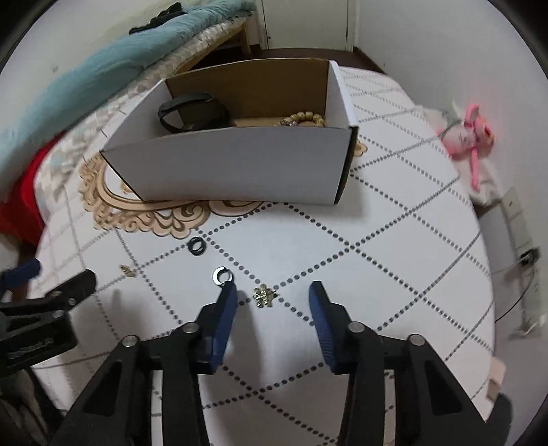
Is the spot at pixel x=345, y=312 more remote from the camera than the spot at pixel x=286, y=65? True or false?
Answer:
false
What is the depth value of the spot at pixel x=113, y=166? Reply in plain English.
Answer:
It's roughly 126 mm from the lens.
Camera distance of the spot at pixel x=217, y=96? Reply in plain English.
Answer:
About 182 mm.
